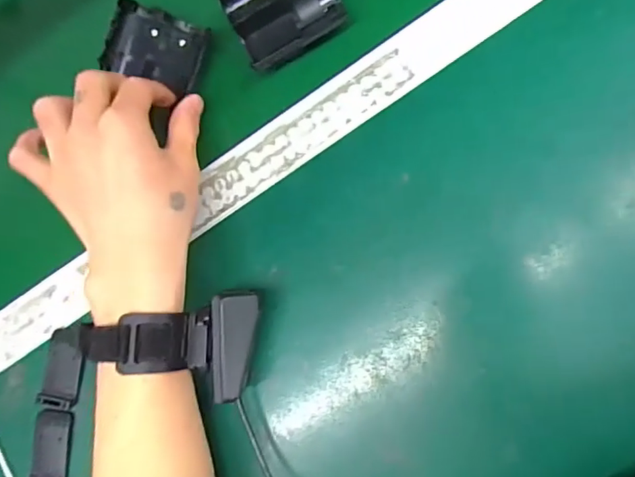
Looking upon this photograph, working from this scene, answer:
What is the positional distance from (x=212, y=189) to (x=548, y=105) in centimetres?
25.1

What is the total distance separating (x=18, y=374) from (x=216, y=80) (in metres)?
0.27

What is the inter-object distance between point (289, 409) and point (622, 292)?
0.806ft

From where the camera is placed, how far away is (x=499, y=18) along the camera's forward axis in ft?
1.07

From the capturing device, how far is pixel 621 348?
0.31m

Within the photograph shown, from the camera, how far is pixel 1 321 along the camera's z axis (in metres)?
0.43

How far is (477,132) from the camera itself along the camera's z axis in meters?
0.34

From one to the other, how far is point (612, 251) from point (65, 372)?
40.4 centimetres

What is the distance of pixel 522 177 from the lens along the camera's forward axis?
0.34 metres

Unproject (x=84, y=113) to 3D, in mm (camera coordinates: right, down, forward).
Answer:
(-138, -77, 327)

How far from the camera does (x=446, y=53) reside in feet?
1.10

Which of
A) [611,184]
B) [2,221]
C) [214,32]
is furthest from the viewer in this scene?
[2,221]

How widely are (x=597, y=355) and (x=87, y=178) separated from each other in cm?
34.9

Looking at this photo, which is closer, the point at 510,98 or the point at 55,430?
the point at 510,98

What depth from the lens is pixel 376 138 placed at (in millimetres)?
350

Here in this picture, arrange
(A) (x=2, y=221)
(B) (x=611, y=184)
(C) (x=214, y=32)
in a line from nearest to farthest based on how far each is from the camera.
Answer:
(B) (x=611, y=184) → (C) (x=214, y=32) → (A) (x=2, y=221)

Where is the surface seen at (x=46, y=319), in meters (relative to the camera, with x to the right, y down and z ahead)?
(-0.201, 0.061, 0.414)

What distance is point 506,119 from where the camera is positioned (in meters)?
0.33

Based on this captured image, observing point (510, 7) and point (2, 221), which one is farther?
point (2, 221)

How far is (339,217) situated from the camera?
360mm

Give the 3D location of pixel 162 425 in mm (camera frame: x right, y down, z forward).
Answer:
(-87, 109, 306)

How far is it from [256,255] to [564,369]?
23.3 cm

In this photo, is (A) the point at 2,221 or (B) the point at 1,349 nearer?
(B) the point at 1,349
